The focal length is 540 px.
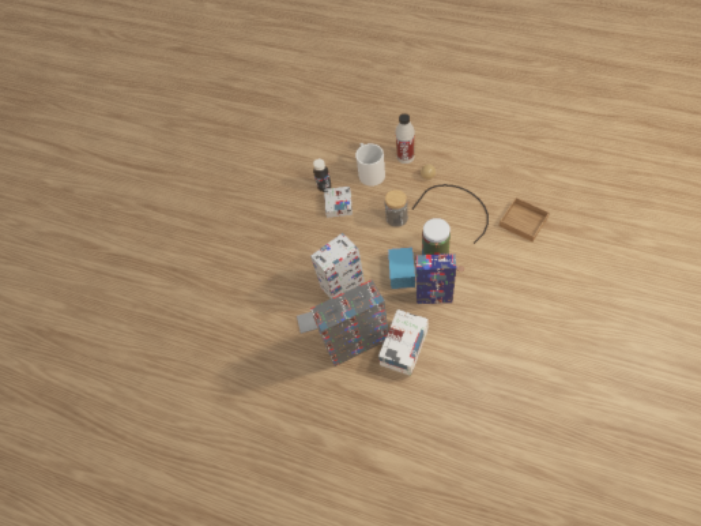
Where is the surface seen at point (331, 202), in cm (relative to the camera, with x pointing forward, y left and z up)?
(152.5, 5.1, 16.8)

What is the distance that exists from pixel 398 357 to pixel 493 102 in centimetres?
91.8

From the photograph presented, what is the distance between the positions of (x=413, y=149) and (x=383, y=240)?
0.30m

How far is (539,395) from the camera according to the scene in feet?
3.95

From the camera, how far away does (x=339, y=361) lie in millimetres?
1287

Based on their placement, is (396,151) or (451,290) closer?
(451,290)

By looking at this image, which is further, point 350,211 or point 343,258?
point 350,211

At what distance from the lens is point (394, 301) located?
137.1 cm

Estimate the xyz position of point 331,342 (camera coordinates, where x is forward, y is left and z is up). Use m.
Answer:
(1.186, 0.041, -0.175)

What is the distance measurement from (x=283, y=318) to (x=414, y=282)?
1.127 ft

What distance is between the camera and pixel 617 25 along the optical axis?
1.82m

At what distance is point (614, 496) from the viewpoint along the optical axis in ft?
3.53

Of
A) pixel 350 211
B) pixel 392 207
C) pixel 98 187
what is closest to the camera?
pixel 392 207

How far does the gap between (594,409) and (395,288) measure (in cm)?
54.8

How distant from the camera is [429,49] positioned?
185.2 cm

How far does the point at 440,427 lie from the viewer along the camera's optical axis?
1.19 meters

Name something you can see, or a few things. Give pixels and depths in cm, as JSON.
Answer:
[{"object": "box", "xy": [338, 266], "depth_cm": 127.1}, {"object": "jar", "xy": [436, 237], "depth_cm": 127.8}, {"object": "bottle", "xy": [404, 139], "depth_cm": 152.0}, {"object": "block", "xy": [402, 267], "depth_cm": 135.8}]

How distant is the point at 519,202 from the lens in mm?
1470
